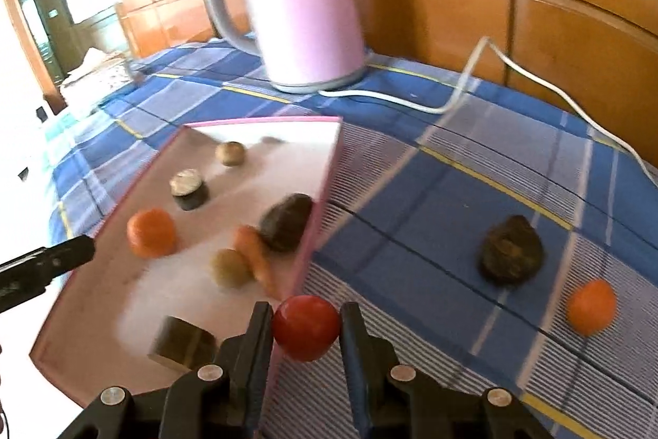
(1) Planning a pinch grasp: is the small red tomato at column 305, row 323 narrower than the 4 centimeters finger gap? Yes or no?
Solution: yes
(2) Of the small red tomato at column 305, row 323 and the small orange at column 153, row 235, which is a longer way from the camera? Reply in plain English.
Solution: The small orange sits farther back.
